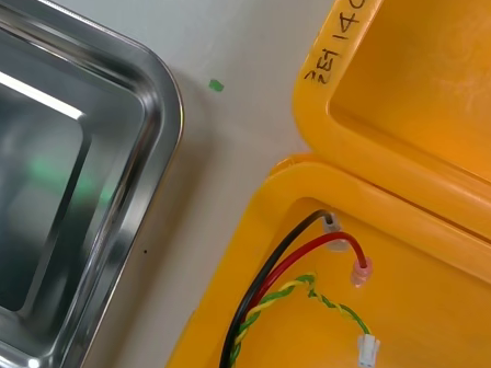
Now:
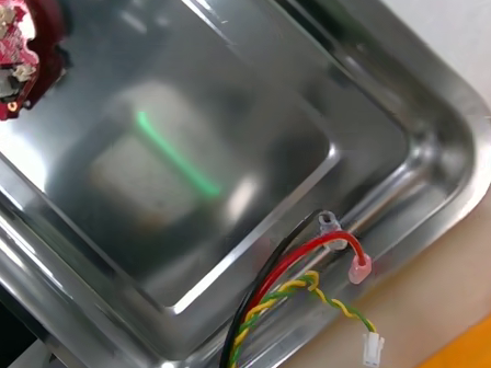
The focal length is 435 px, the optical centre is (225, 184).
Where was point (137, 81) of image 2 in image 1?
out of view
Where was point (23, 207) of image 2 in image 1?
out of view
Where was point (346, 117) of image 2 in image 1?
[83, 98]
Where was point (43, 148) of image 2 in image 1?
out of view
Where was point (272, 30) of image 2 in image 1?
out of view
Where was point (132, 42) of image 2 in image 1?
out of view
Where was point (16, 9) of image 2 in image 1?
out of view
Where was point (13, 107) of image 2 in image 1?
out of view
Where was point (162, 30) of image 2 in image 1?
out of view
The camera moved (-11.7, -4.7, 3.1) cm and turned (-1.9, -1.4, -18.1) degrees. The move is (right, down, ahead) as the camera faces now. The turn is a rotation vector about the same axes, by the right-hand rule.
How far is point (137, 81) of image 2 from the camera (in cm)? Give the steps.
Match in image 1: out of view, so can't triangulate
Depth by eye ~ 24.1 cm
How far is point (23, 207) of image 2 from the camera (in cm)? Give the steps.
Match in image 1: out of view, so can't triangulate
Depth by eye ~ 27.7 cm
